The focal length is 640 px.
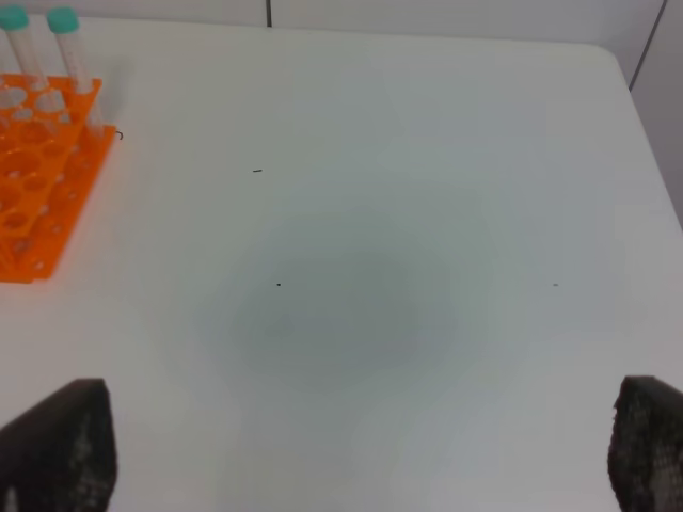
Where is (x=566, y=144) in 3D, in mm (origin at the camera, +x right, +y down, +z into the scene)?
(207, -106, 591)

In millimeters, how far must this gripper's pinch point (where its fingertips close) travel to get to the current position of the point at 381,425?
292

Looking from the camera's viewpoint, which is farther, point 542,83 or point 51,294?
point 542,83

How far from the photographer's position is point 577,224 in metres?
0.523

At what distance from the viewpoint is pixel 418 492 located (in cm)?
37.5

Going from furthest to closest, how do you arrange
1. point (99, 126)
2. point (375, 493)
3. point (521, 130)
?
point (521, 130), point (99, 126), point (375, 493)

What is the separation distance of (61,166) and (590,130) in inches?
18.11

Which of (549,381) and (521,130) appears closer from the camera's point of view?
(549,381)

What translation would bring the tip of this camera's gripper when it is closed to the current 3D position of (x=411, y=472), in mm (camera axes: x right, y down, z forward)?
(38, 95, 263)

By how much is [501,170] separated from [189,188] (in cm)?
26.9

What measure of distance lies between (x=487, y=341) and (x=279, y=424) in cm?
15.3

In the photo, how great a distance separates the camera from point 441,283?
0.479 m

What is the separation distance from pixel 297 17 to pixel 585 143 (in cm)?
33.3

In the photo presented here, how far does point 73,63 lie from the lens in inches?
19.85

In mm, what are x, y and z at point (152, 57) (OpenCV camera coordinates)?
(-192, -209, 665)

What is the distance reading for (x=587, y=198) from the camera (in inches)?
21.42

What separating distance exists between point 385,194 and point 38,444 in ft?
1.519

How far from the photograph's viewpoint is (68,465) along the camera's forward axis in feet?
0.330

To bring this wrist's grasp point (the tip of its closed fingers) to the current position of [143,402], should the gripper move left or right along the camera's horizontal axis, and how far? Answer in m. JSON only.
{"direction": "left", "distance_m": 0.128}

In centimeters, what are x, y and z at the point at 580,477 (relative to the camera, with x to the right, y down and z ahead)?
(14.2, 12.8, 38.3)

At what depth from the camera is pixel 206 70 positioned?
653 mm

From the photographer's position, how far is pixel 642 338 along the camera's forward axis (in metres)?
0.451

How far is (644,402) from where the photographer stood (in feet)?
0.358

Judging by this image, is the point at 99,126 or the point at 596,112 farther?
the point at 596,112

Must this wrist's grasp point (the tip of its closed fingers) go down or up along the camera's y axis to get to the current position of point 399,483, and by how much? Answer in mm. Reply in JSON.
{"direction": "down", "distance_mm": 100}

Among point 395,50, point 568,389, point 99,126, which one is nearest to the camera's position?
point 568,389

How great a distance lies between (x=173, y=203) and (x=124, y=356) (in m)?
0.147
